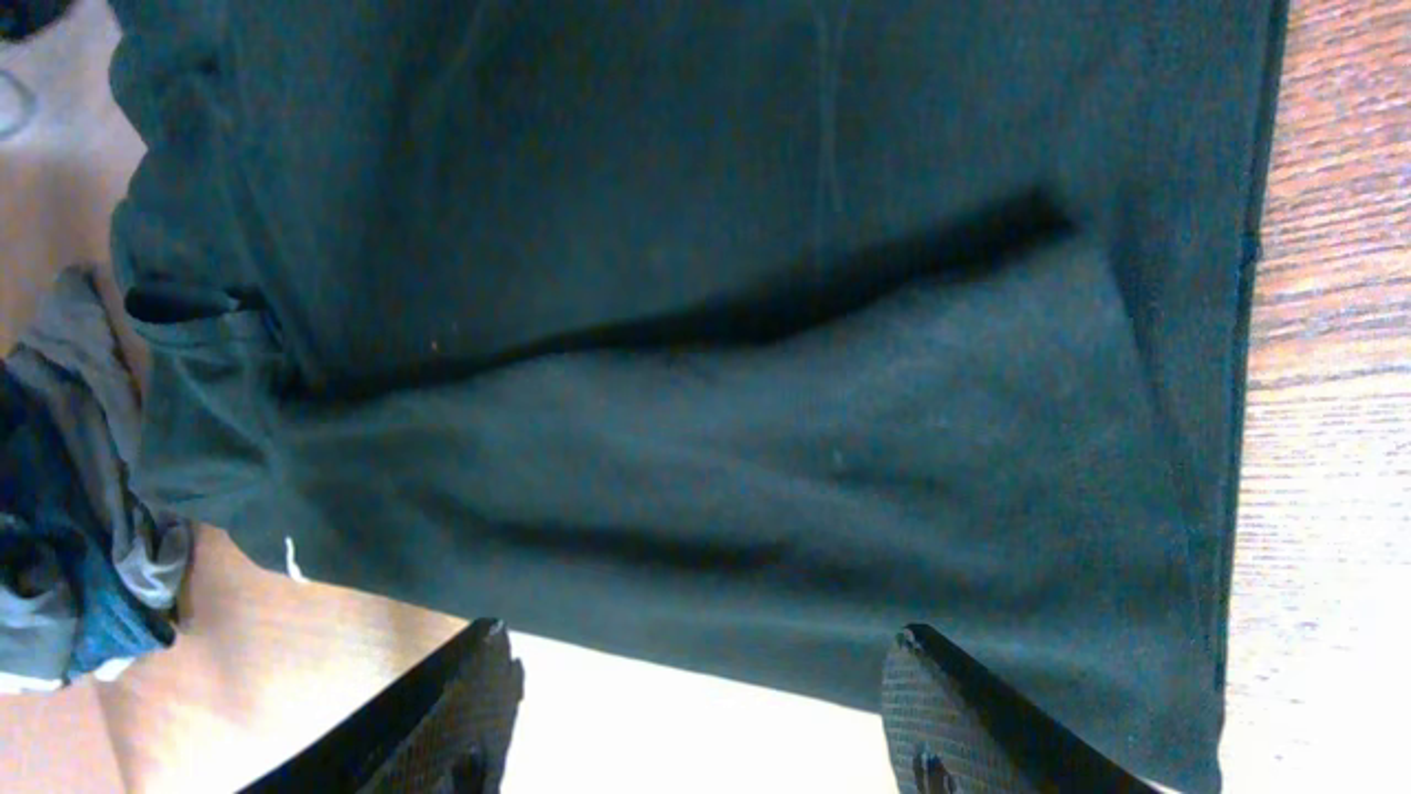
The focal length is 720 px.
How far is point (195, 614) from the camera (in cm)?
58.7
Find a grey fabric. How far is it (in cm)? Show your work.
Location: (67, 365)
Opposite edges: (42, 303), (161, 606)
Size in pixels = sqrt((161 - 42)^2 + (606 - 303)^2) = 326 px
Physical size ≈ 26.8 cm
Depth = focal length * physical size / size in pixels = 720 * 26.8 / 326 = 59.2 cm
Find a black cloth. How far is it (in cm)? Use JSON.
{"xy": [688, 316], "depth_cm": 23.9}
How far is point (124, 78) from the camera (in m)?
0.413
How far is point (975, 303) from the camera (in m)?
0.181
